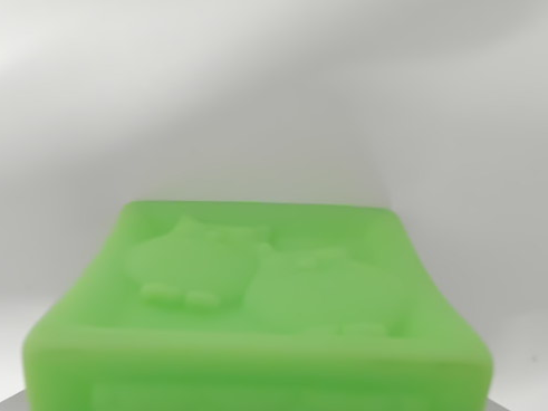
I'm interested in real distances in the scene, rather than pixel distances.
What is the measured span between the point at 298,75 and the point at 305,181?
2.0 centimetres

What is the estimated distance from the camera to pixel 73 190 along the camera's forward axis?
0.11m

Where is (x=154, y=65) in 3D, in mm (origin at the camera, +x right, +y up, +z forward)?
(-22, 26, 104)

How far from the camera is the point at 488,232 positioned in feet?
0.37

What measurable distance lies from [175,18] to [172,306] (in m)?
0.05

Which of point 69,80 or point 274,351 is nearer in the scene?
point 274,351

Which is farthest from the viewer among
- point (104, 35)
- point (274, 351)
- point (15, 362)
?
point (15, 362)

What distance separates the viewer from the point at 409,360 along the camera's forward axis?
70 millimetres

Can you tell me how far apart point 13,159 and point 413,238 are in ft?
0.26

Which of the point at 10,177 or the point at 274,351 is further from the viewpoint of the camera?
the point at 10,177

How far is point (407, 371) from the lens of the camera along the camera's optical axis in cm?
7.0

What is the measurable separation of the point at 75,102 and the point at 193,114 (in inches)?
0.87

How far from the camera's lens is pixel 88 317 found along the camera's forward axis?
73 millimetres

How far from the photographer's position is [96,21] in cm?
10.1

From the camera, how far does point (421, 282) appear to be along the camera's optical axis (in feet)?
0.28

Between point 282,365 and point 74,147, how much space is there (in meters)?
0.06

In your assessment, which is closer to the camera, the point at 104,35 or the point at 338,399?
the point at 338,399

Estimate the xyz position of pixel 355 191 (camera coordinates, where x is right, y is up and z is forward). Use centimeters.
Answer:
(1.6, 0.3, 11.1)

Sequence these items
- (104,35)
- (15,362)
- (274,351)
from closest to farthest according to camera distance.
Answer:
1. (274,351)
2. (104,35)
3. (15,362)

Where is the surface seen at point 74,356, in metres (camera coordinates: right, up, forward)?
(-0.024, -0.018, 0.069)

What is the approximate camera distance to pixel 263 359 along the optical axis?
0.07m

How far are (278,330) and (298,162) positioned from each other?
42 millimetres

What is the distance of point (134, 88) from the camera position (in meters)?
0.10
